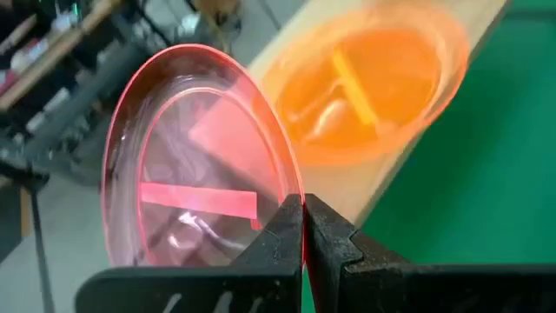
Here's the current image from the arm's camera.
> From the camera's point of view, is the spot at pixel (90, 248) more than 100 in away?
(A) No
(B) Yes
(A) No
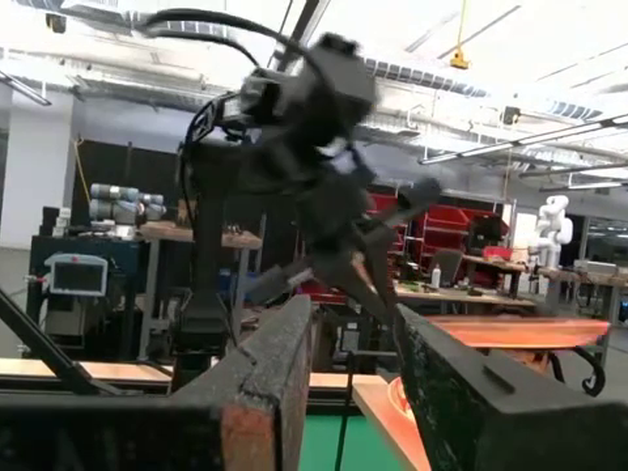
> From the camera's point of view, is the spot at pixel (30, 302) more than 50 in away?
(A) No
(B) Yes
(B) Yes
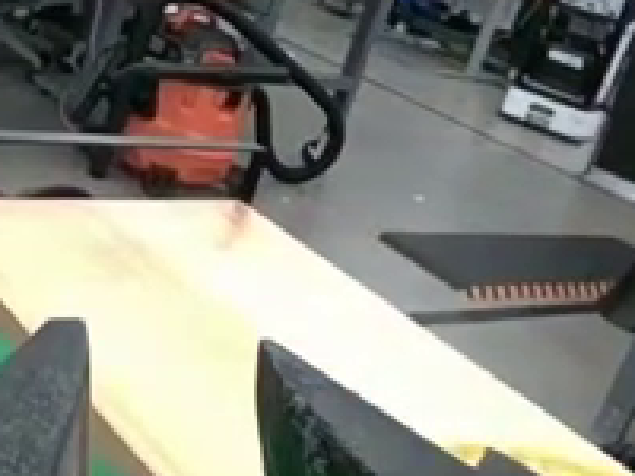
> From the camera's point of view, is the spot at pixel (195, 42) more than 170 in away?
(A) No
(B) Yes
(A) No
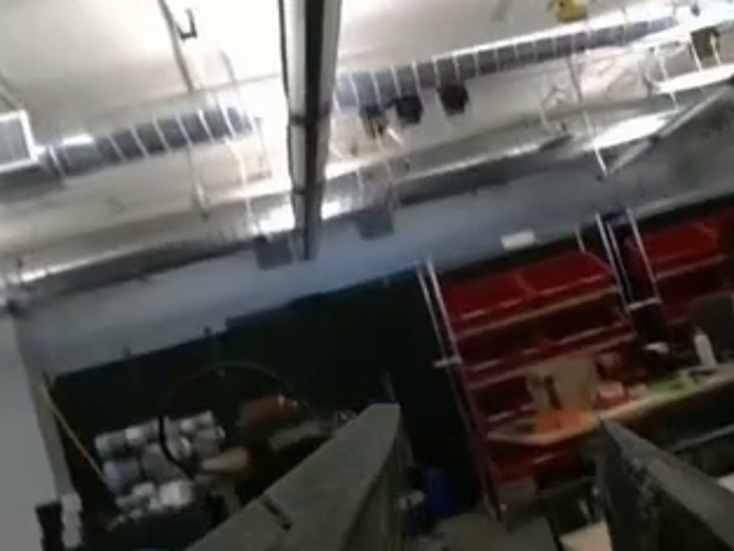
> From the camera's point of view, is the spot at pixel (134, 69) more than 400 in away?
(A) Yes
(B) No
(B) No
